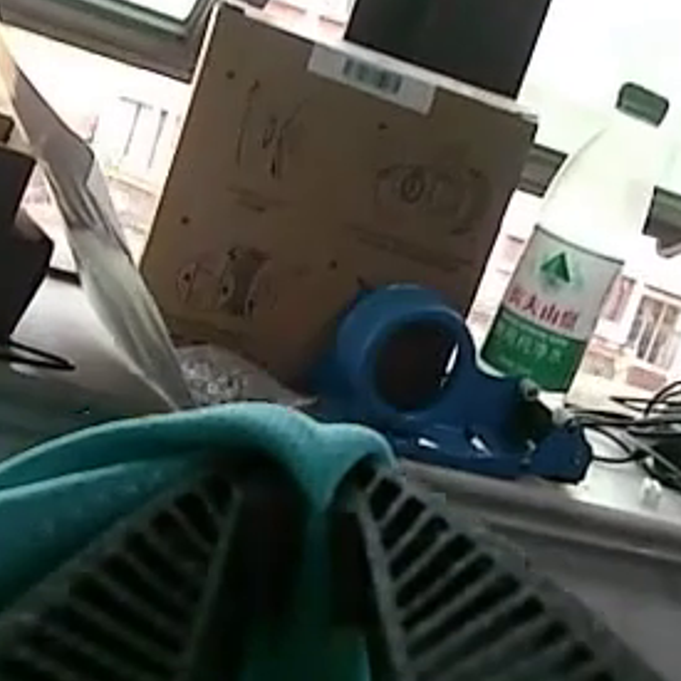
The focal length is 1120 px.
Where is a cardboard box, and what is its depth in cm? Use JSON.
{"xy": [335, 172], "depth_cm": 67.9}
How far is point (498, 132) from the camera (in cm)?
68.9
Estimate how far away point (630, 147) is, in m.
0.761
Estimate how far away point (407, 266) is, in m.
0.699
